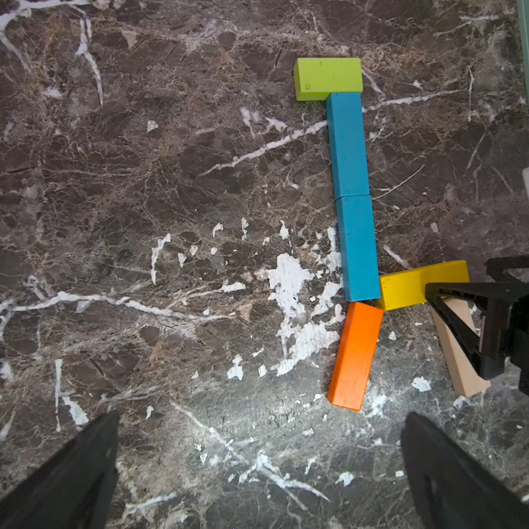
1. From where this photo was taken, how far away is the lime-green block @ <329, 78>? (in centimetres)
27.0
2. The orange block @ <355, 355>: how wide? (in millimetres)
33
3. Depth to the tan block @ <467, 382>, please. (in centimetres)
28.7
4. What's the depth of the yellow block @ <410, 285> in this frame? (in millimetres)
278
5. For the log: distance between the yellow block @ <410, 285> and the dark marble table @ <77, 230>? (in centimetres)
30.0
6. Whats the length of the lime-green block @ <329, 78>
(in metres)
0.064
